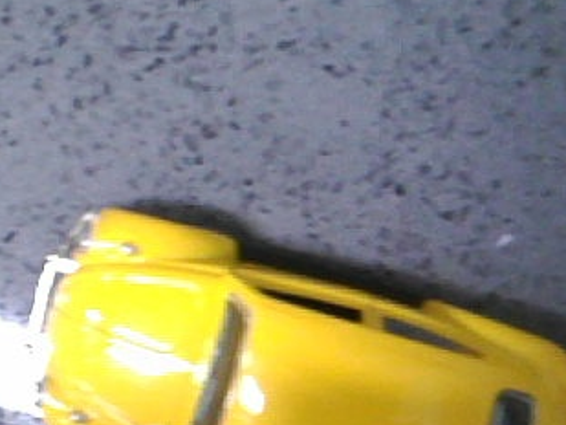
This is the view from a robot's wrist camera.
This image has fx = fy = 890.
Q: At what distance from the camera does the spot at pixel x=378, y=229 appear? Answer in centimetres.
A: 19.2
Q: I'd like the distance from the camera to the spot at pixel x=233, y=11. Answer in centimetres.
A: 19.4
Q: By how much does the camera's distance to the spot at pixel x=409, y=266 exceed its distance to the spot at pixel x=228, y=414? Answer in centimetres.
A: 3.6
